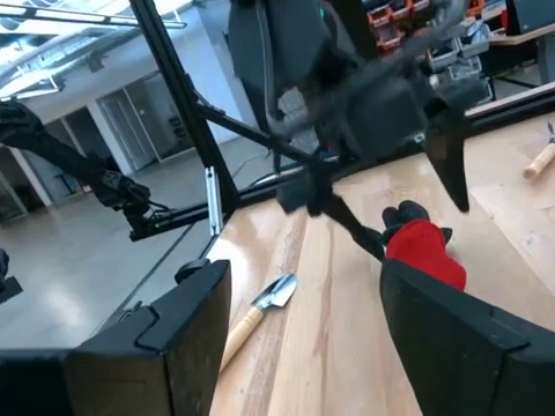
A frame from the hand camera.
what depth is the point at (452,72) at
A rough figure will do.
214 cm
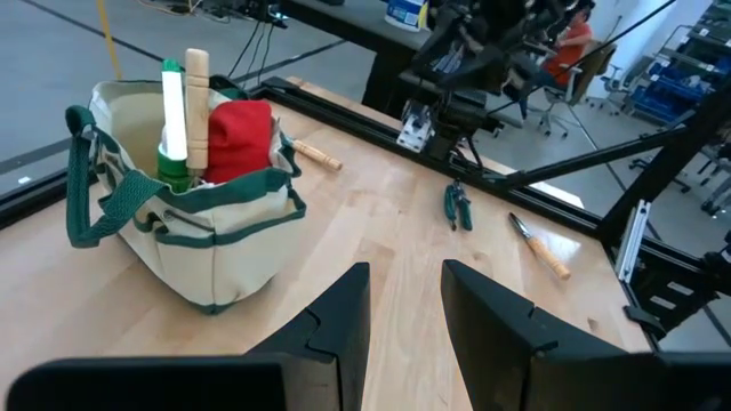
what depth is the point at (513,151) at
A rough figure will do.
339 cm
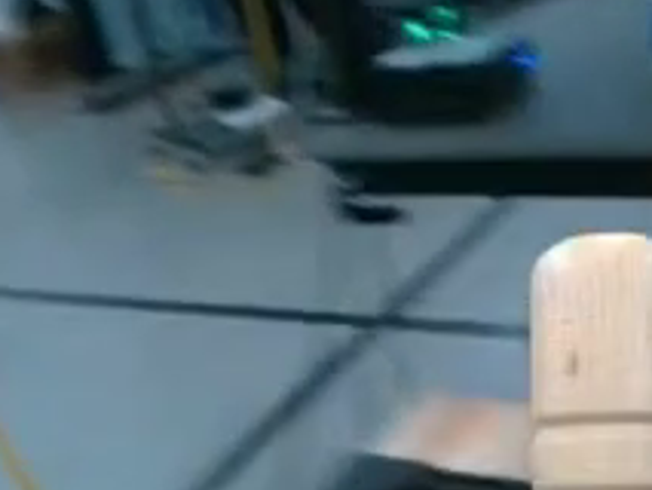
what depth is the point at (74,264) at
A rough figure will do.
394 cm
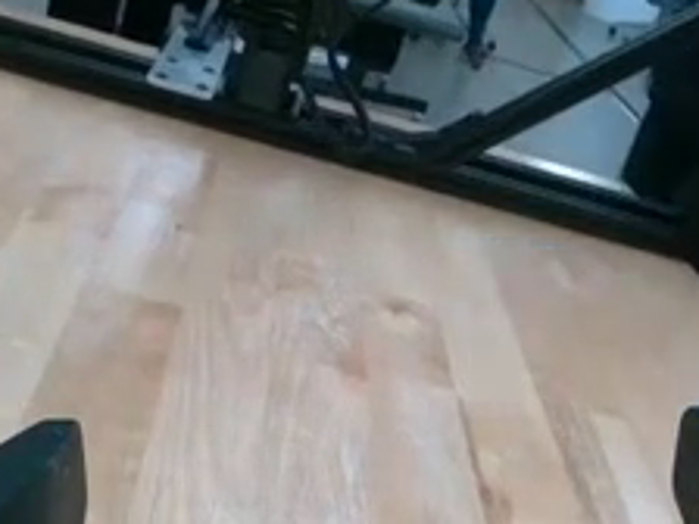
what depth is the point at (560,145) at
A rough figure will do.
89 cm
